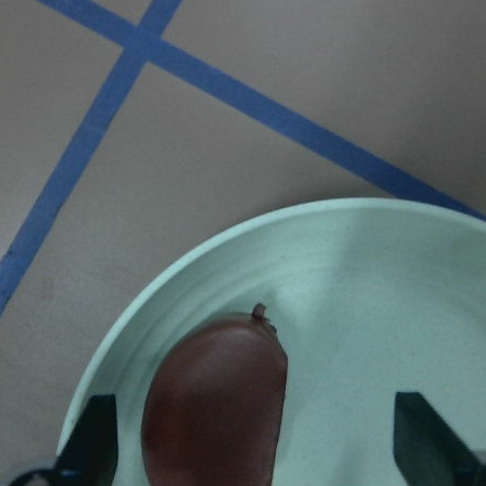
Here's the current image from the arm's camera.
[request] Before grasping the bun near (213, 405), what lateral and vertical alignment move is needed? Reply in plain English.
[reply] Approximately 0.5 in to the left and 0.4 in up.
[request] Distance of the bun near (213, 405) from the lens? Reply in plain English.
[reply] Around 5.6 in.
